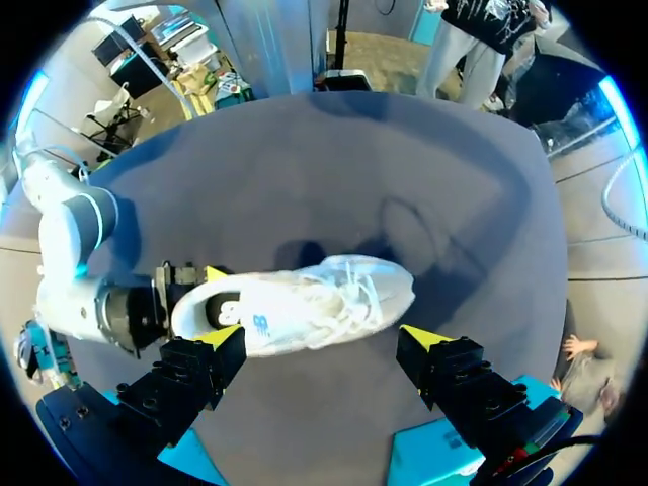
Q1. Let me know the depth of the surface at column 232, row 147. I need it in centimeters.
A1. Looks like 31.4 cm.

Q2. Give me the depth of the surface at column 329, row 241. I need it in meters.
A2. Looks like 0.300 m.

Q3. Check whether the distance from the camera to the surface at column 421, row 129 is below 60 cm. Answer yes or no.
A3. yes

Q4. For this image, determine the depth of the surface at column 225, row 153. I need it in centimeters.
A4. It's roughly 31.3 cm from the lens.

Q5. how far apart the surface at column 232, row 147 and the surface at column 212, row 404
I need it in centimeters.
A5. ~36.3 cm

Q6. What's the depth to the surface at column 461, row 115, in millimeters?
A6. 322 mm from the camera.

